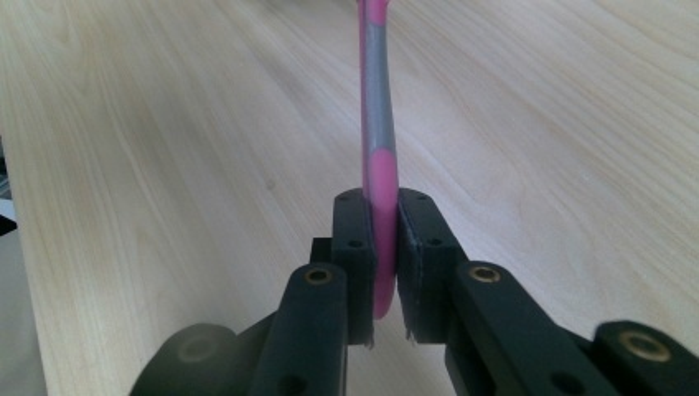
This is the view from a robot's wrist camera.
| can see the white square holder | no |
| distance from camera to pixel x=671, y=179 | 16.3cm |
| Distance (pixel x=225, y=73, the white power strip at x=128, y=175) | not found |
